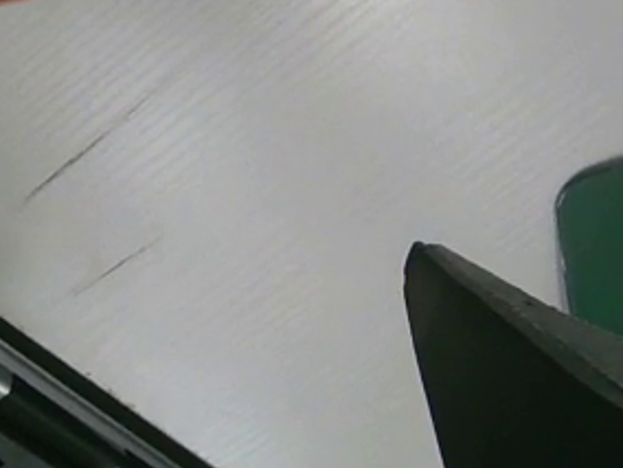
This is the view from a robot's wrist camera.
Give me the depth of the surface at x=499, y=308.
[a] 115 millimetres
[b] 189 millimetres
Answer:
[a]
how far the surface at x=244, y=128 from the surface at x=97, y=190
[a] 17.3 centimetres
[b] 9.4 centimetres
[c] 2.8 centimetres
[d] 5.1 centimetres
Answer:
[d]
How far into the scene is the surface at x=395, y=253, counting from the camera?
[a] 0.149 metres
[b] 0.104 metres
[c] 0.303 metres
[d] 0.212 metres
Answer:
[c]
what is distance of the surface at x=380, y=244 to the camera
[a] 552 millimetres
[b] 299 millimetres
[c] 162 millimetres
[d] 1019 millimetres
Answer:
[b]
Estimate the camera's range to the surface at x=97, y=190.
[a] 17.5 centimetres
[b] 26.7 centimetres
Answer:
[b]
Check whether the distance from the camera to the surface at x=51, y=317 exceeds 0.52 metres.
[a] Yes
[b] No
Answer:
[b]
